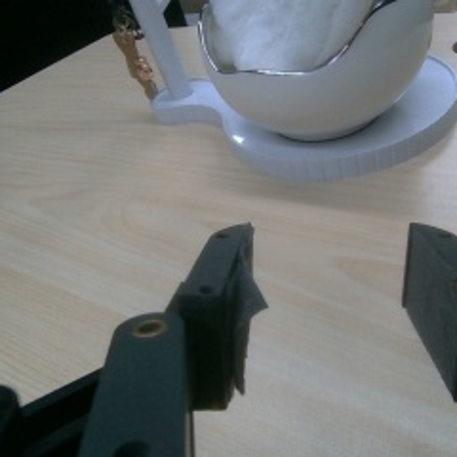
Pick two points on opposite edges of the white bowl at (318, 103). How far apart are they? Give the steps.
Actual span ≈ 11.4 cm
Opposite edges: (209, 75), (419, 68)
Apparent span = sqrt((419 - 209)^2 + (75 - 68)^2) = 210 px
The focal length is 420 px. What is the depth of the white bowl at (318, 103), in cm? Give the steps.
Distance = focal length * actual span / apparent span = 420 * 11.4 / 210 = 22.8 cm
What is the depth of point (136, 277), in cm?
22.7
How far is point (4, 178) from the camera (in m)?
0.352
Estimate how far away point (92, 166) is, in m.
0.331
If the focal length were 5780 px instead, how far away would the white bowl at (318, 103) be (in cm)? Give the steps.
Distance = focal length * actual span / apparent span = 5780 * 11.4 / 210 = 313.8 cm
